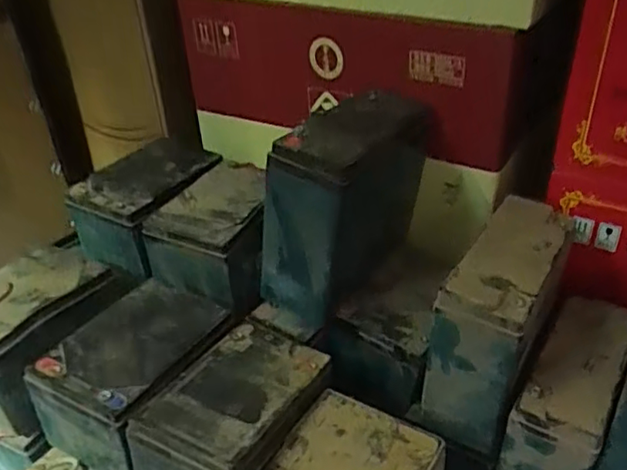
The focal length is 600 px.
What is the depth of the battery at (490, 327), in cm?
56.4
